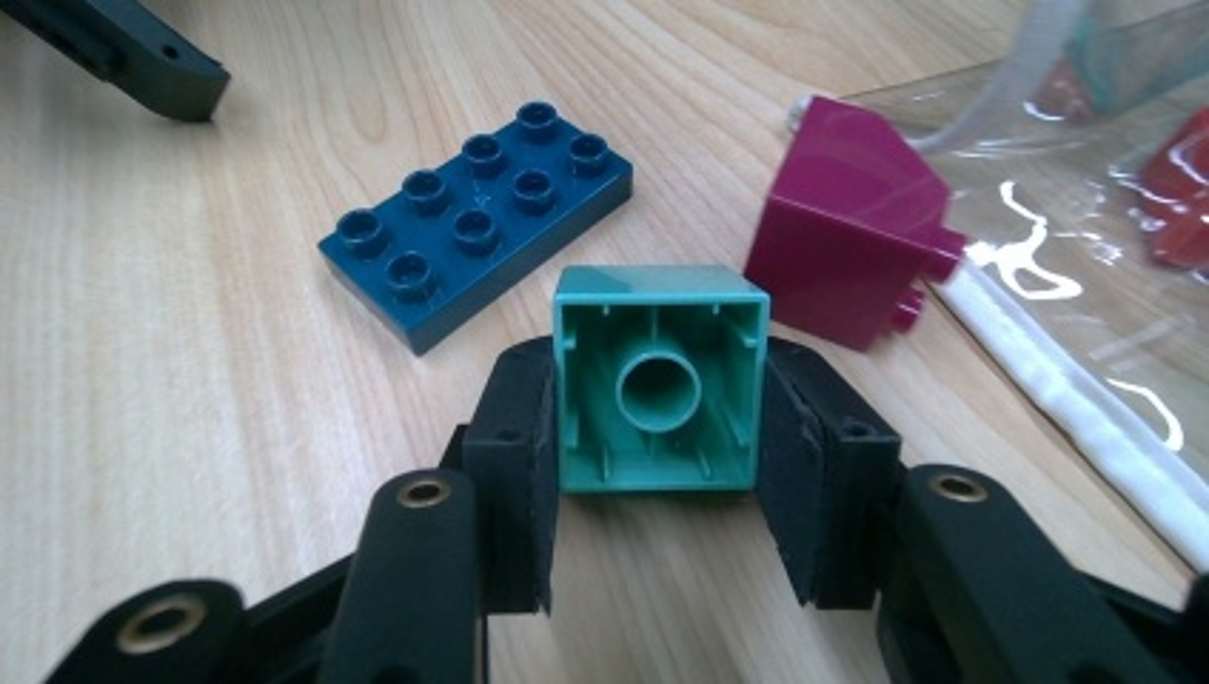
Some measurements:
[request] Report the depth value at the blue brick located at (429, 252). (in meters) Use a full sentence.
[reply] Relative to the camera, the blue brick located at (429, 252) sits at a depth of 0.126 meters.
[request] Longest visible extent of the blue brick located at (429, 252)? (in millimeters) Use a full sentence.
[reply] The span of the blue brick located at (429, 252) along its longest direction is 59 millimeters.
